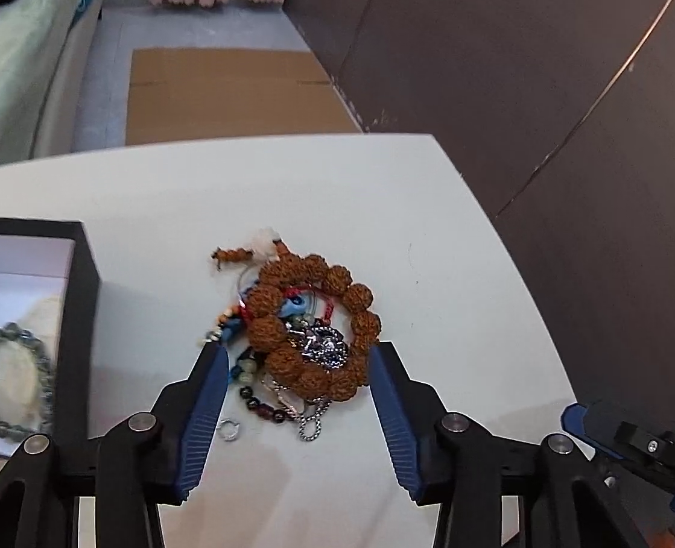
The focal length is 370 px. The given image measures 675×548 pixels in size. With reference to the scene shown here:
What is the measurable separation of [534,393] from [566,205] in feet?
1.490

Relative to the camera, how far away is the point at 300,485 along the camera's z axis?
0.178m

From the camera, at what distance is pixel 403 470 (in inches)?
3.01

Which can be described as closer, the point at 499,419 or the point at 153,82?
the point at 499,419

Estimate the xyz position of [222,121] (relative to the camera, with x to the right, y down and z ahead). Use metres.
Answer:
(-0.307, -0.417, 0.919)

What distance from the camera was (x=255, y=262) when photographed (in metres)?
0.236

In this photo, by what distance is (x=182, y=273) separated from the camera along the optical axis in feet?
0.702

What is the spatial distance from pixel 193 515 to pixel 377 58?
111.3cm

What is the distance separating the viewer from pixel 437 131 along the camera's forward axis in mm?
818

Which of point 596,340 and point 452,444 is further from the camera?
point 596,340

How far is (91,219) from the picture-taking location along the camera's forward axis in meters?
0.206

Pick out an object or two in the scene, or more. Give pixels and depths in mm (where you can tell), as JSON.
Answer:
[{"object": "small silver ring", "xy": [227, 431]}, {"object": "grey bead bracelet", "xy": [12, 388]}, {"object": "dark wall panel", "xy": [564, 47], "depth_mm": 478}, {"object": "black box", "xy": [76, 339], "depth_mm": 141}, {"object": "brown rudraksha bead bracelet", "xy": [314, 330]}, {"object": "white table", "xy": [353, 197], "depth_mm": 294}]

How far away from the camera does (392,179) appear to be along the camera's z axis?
12.62 inches

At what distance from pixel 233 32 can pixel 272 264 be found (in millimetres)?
1412

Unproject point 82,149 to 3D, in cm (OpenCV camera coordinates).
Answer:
(-62.7, -30.7, 72.6)

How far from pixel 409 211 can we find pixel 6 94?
44.1 centimetres

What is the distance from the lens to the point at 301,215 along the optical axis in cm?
26.8

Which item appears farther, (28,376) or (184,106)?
(184,106)
